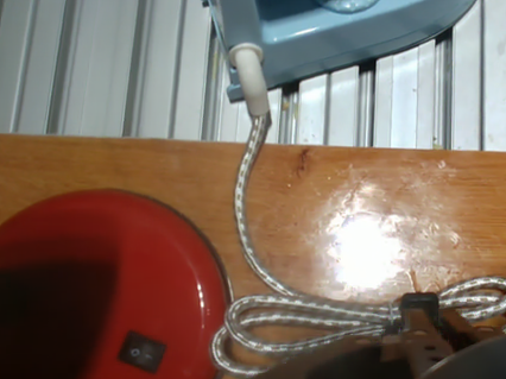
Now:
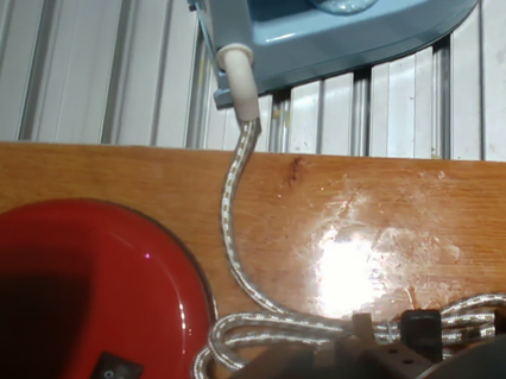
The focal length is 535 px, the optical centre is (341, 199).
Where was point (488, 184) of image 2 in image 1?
[487, 173]
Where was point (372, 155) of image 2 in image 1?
[376, 145]
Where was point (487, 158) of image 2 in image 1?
[486, 148]
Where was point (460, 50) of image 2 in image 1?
[462, 42]
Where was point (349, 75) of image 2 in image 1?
[355, 68]
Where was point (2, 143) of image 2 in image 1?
[32, 136]
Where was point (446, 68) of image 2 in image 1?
[448, 60]
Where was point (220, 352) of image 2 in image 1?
[235, 331]
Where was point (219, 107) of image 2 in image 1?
[231, 101]
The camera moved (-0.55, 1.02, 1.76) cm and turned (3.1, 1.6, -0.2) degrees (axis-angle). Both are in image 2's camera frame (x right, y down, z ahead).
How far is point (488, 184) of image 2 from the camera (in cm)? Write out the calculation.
Same point in image 1: (487, 173)
Lens distortion: small
Without the rotation = (487, 173) rotated by (-3.1, -1.6, 0.2) degrees = (471, 203)
Parallax in y = 203 - 184 = 19 px
Pixels from centre = 203 - 199 = 4 px
Depth = (focal length * move down - pixels from centre * move ahead) / parallax = (535 * 1.02 - 4 * 1.76) / 19 = (545.7 - 7.04) / 19 = 538.66 / 19 = 28.4 cm
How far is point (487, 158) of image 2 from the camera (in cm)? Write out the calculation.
Same point in image 1: (486, 148)
Lens distortion: small
Without the rotation = (486, 148) rotated by (-3.1, -1.6, 0.2) degrees = (470, 178)
Parallax in y = 178 - 158 = 20 px
Pixels from centre = 178 - 199 = -21 px
Depth = (focal length * move down - pixels from centre * move ahead) / parallax = (535 * 1.02 - (-21) * 1.76) / 20 = (545.7 - (-36.96)) / 20 = 582.66 / 20 = 29.1 cm
